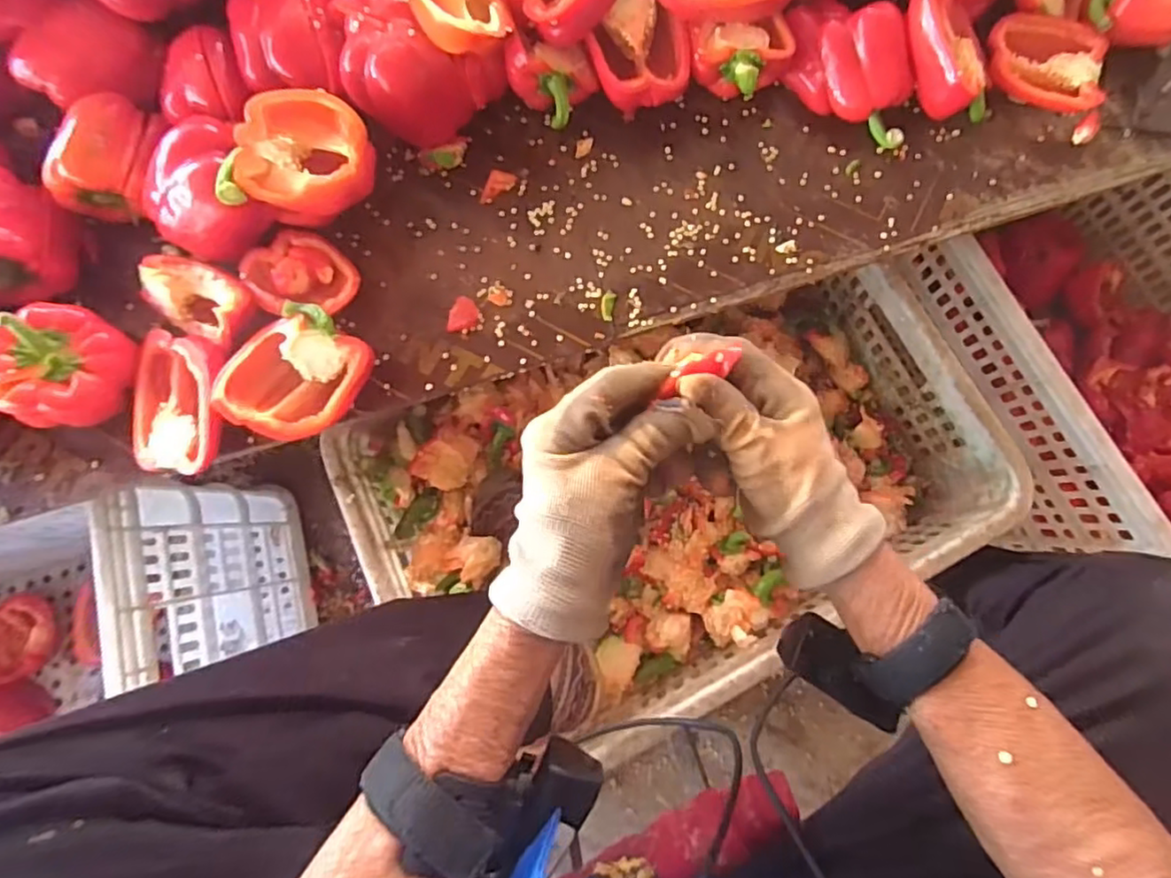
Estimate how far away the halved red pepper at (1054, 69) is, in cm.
53.3
